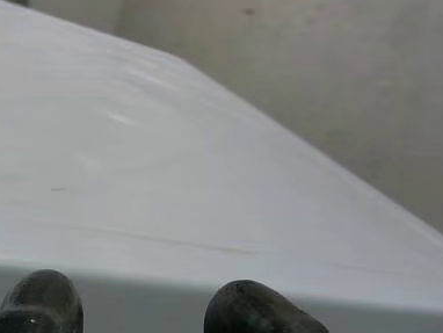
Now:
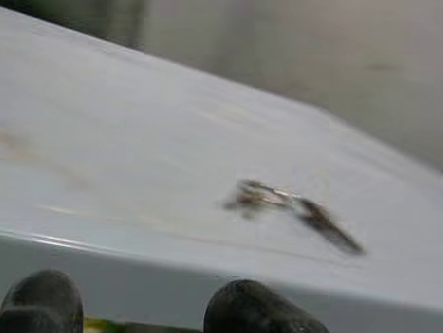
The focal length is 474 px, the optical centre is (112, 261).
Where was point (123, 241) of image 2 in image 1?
out of view
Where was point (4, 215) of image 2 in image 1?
out of view
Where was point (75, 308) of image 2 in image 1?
on the gripper
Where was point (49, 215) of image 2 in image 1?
out of view
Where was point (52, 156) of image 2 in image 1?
out of view
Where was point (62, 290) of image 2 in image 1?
on the gripper
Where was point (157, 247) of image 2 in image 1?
out of view
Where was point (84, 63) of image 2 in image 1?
out of view
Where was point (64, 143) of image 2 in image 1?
out of view
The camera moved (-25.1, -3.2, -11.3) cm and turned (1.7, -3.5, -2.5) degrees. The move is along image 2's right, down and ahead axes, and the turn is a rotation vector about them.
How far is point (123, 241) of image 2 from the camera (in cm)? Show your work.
In image 1: out of view, so can't triangulate
Depth: about 25.1 cm
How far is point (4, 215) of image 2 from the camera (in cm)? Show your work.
In image 1: out of view, so can't triangulate
Depth: about 23.6 cm
